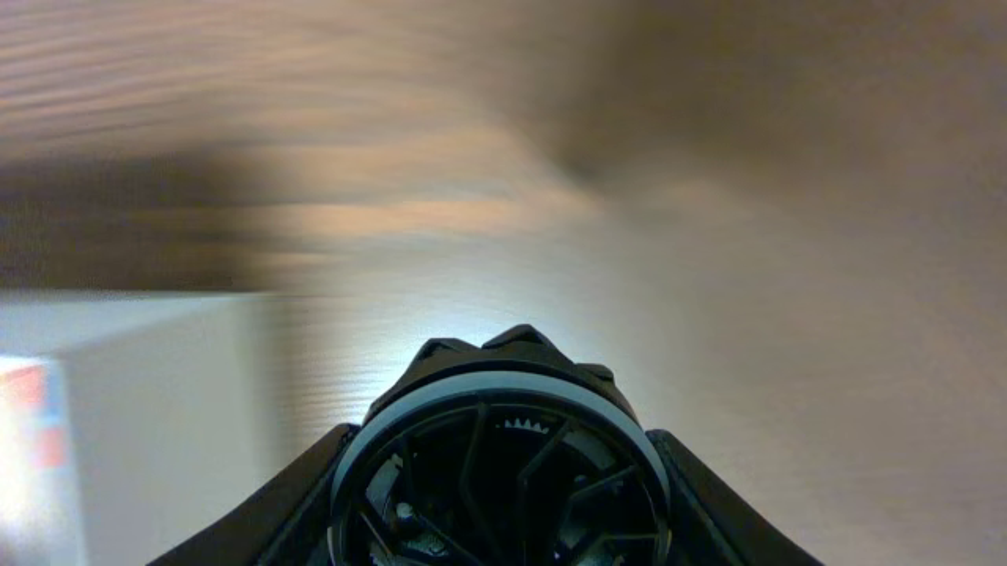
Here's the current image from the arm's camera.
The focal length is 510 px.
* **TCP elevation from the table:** 0.11 m
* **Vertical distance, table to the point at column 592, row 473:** 0.13 m
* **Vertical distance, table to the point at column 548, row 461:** 0.13 m
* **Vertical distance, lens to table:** 0.20 m
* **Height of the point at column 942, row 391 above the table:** 0.00 m
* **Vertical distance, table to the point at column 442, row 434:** 0.13 m
